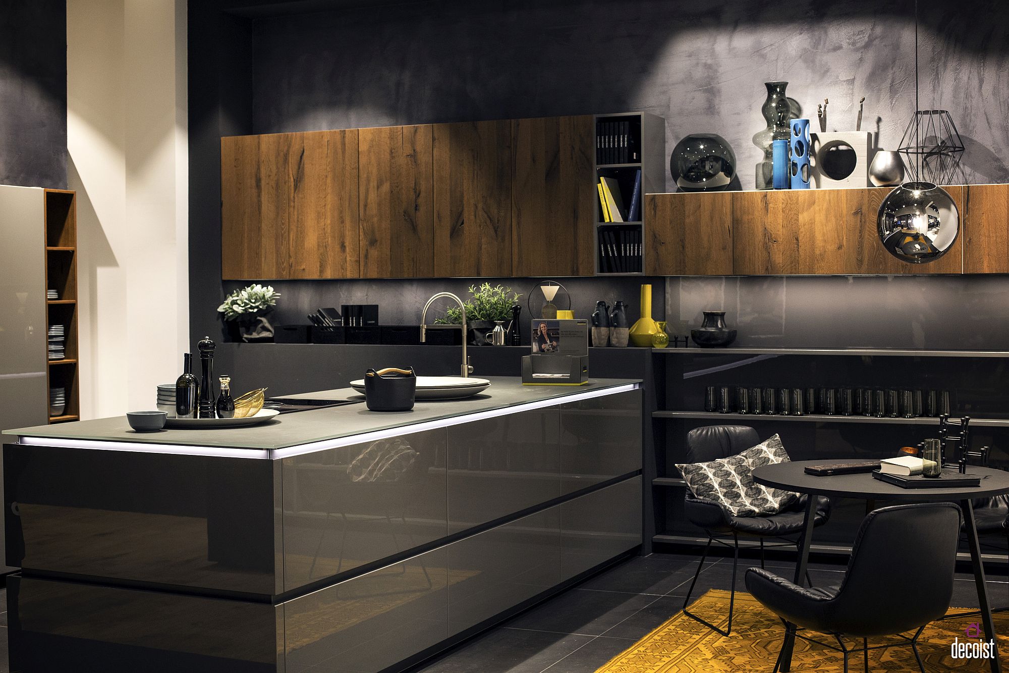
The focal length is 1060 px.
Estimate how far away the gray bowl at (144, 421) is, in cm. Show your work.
Endpoints: (127, 420), (166, 419)
Real size: about 12.9 cm
Apparent size = sqrt((166 - 127)^2 + (420 - 419)^2) = 39 px
Depth = focal length * real size / apparent size = 1060 * 12.9 / 39 = 350.6 cm
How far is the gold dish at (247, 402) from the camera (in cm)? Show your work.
Endpoints: (233, 402), (264, 402)
Real size: about 10.8 cm
Apparent size = 264 - 233 = 31 px
Depth = focal length * real size / apparent size = 1060 * 10.8 / 31 = 369.3 cm
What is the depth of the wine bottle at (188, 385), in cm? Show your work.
Endpoints: (187, 352), (186, 418)
Real size: about 22.8 cm
Apparent size = sqrt((187 - 186)^2 + (418 - 352)^2) = 66 px
Depth = focal length * real size / apparent size = 1060 * 22.8 / 66 = 366.2 cm
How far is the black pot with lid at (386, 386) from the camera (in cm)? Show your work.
Endpoints: (365, 388), (415, 388)
Real size: about 19.8 cm
Apparent size = 415 - 365 = 50 px
Depth = focal length * real size / apparent size = 1060 * 19.8 / 50 = 419.8 cm
